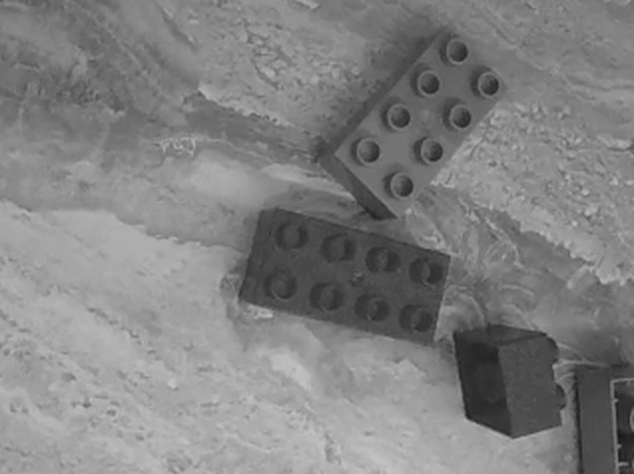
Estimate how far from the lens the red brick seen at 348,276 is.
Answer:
The camera depth at the red brick seen at 348,276 is 10.0 in.
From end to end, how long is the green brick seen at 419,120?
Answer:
The physical length of the green brick seen at 419,120 comes to roughly 2.6 in.
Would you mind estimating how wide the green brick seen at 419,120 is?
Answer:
The true width of the green brick seen at 419,120 is 1.2 in.
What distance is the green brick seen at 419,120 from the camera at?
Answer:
The green brick seen at 419,120 lies at roughly 10.4 in from the camera.
